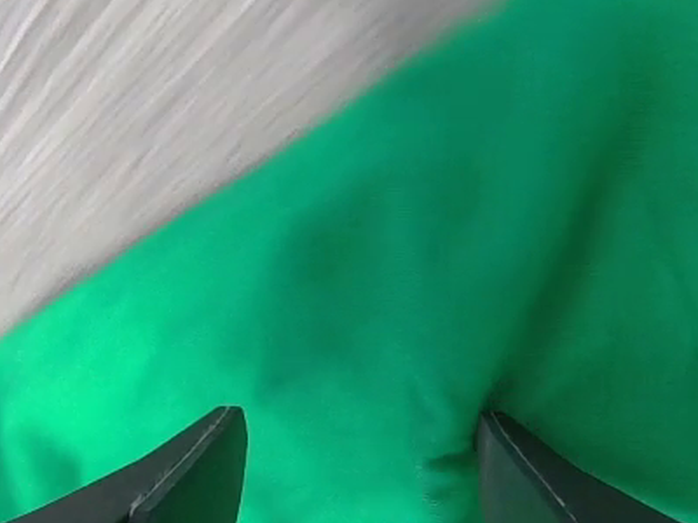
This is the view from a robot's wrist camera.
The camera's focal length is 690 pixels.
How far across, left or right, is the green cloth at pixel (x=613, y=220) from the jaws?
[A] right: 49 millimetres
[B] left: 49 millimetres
A
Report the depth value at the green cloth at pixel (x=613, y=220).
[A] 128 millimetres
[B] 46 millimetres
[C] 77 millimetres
A
